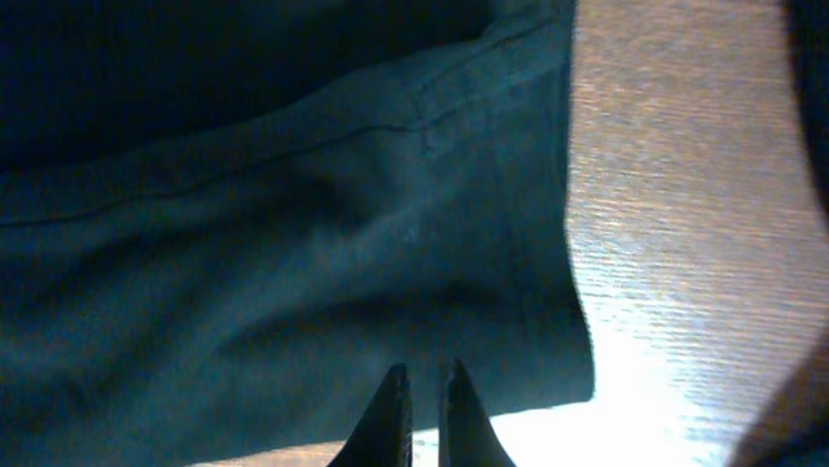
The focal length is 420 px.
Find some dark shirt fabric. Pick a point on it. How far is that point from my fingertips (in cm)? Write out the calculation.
Where the fingertips would meet: pixel (409, 386), depth: about 9.5 cm
Dark shirt fabric: pixel (312, 244), depth: about 14.1 cm
Forward = object depth - fingertip depth = 14.1 - 9.5 = 4.6 cm
Right of the fingertips: about -3.3 cm
Down from the fingertips: about -3.1 cm
Straight-line distance = sqrt(forward^2 + right^2 + down^2) = sqrt(4.6^2 + (-3.3)^2 + (-3.1)^2) = 6.5 cm
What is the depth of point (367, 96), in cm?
13.4
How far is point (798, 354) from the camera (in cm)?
16.1
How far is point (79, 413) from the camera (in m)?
0.149
